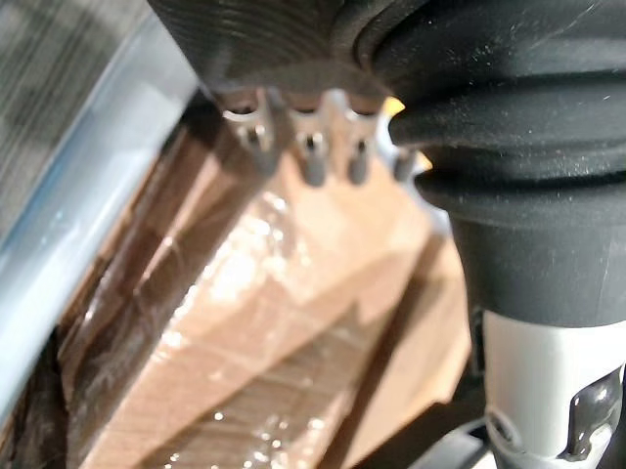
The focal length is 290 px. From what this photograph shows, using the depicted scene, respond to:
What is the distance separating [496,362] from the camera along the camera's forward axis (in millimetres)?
64

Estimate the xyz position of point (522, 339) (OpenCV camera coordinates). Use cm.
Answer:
(3.8, 1.9, 5.7)

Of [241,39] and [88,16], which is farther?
[88,16]

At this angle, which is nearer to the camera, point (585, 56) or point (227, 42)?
point (585, 56)

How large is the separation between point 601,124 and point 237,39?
0.074 meters

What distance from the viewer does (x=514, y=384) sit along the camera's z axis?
0.062m

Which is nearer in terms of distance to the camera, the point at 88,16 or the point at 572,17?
the point at 572,17

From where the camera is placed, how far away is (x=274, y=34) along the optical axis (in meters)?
0.067

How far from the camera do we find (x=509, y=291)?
0.174ft

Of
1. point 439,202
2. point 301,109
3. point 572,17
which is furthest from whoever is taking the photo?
point 301,109

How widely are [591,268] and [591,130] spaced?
0.022m

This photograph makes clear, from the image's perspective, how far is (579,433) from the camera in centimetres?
6.0

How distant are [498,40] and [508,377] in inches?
2.43

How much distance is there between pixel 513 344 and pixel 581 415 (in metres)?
0.020

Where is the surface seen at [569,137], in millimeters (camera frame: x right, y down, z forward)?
(35, -15, 43)

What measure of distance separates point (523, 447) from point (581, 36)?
0.077 meters

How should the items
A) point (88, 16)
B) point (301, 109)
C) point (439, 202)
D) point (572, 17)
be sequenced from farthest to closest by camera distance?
point (88, 16) → point (301, 109) → point (439, 202) → point (572, 17)

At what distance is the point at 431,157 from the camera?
0.062 meters

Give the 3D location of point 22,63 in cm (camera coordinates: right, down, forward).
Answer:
(-44.5, -26.4, 42.5)

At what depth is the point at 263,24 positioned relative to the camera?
0.064 metres

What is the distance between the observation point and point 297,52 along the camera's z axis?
7.2cm

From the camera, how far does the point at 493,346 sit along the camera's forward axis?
6.3cm
